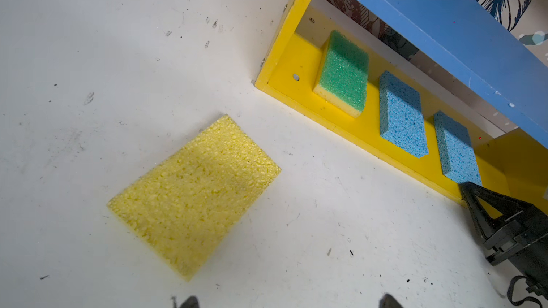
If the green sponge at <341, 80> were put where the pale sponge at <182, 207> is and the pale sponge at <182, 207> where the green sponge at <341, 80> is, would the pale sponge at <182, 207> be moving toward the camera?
No.
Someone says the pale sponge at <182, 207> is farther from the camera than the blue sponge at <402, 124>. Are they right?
No.
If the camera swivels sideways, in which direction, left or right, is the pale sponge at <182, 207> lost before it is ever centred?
Right.
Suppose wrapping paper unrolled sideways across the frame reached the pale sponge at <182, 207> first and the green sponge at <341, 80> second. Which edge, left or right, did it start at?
Left.
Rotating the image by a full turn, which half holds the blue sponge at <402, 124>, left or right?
Right.
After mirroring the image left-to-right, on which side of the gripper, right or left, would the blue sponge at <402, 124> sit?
Left.
